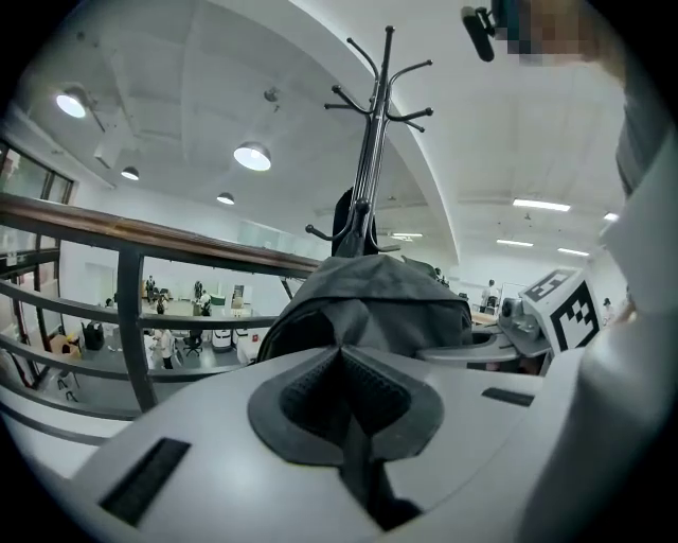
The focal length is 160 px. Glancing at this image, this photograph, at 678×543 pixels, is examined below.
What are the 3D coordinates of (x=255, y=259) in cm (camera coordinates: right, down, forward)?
(-23.1, -2.4, 42.5)

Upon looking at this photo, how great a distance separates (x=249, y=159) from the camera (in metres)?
1.709

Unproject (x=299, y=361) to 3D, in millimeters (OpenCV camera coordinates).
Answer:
(-22, 54, 84)

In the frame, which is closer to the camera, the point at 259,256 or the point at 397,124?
the point at 259,256

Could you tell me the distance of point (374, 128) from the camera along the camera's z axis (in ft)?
1.012

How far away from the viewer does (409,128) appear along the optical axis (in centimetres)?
96.4

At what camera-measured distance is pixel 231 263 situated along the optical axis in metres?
0.381

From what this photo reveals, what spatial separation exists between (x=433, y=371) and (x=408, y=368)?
0.042 ft

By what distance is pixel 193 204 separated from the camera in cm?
344.7

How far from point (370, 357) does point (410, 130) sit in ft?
5.116

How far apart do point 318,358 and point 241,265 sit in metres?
0.408

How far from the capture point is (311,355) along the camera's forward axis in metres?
0.092

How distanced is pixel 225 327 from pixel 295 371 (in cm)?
46.2

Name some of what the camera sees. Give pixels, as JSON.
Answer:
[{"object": "bag", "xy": [372, 303]}]

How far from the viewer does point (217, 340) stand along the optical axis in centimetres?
392.6

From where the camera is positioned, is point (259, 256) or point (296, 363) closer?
point (296, 363)

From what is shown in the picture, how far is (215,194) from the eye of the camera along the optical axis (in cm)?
377.2
